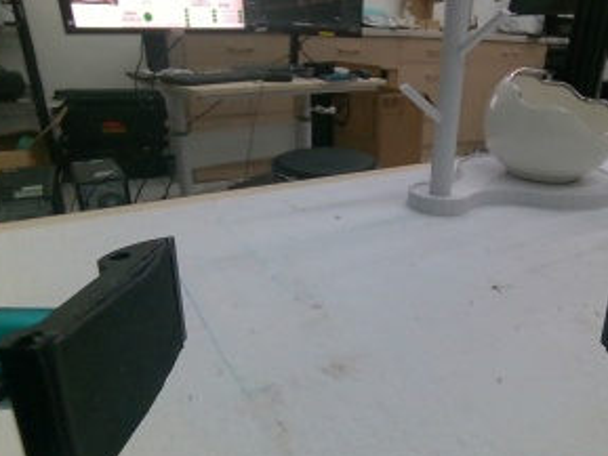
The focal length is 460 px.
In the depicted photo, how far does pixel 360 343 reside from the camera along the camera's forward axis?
0.235m

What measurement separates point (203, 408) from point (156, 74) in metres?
1.573

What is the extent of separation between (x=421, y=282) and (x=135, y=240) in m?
0.217

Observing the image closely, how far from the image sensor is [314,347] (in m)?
0.233

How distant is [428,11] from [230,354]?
127.56 inches

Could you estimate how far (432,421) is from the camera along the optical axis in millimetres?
185

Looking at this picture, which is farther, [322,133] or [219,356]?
[322,133]

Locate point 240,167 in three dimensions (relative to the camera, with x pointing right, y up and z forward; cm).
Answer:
(-27.9, 27.5, 210.4)

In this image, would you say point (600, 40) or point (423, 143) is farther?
point (423, 143)

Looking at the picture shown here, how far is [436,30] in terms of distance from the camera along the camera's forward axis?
2810mm

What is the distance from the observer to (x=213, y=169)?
205.5cm

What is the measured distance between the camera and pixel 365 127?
229.5cm

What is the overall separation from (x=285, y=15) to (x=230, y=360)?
1.808 m

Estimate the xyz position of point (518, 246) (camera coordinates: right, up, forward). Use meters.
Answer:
(0.166, -0.015, 0.339)

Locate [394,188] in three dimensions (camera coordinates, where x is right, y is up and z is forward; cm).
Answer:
(9.6, 4.2, 47.7)

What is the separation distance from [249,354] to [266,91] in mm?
1357

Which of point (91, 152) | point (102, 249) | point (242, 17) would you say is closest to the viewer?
point (102, 249)

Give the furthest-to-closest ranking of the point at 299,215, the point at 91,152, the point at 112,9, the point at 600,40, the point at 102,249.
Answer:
the point at 91,152, the point at 112,9, the point at 600,40, the point at 299,215, the point at 102,249

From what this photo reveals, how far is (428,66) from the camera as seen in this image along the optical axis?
2.854 meters

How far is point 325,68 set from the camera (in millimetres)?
1705

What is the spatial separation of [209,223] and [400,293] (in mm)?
183

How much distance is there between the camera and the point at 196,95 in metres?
1.398
